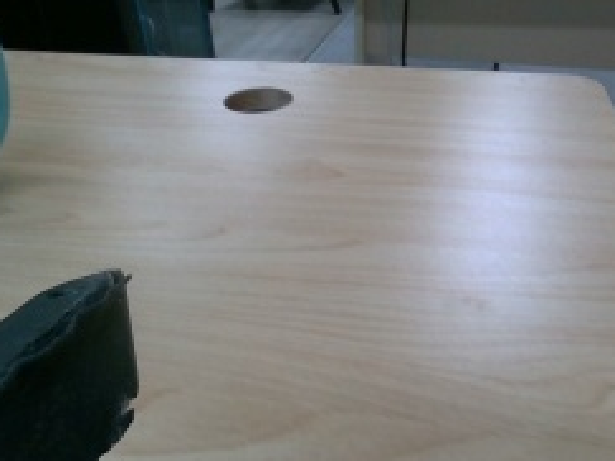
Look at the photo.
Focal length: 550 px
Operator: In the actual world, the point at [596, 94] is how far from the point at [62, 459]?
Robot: Straight line: 415 mm.
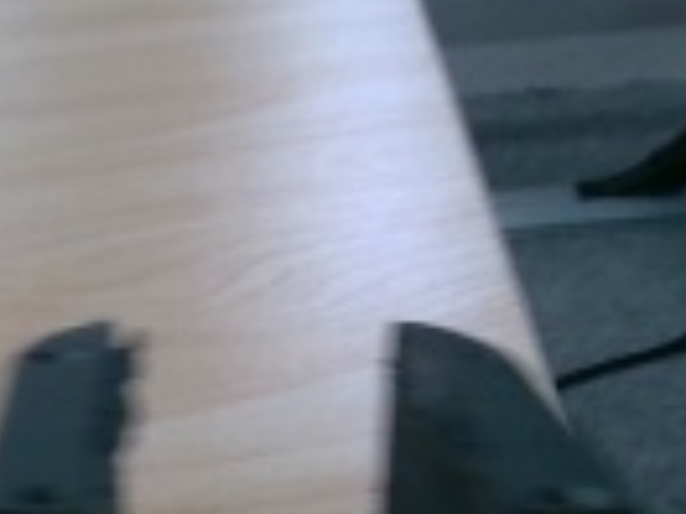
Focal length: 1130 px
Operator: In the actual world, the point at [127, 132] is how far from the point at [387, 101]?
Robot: Straight line: 62 mm.
